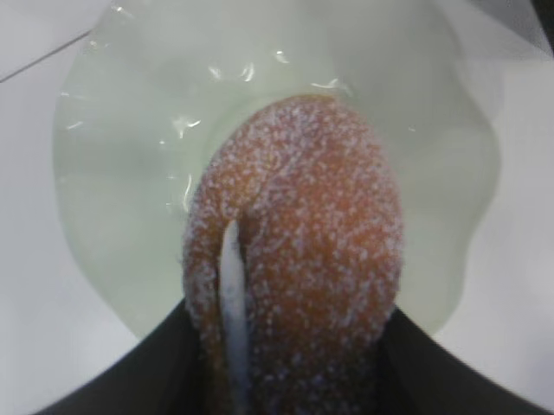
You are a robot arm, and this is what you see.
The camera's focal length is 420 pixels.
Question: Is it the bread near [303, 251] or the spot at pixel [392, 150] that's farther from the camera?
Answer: spot at pixel [392, 150]

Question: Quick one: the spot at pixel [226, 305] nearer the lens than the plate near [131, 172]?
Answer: yes

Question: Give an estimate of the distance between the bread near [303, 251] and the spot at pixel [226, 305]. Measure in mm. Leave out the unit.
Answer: 19

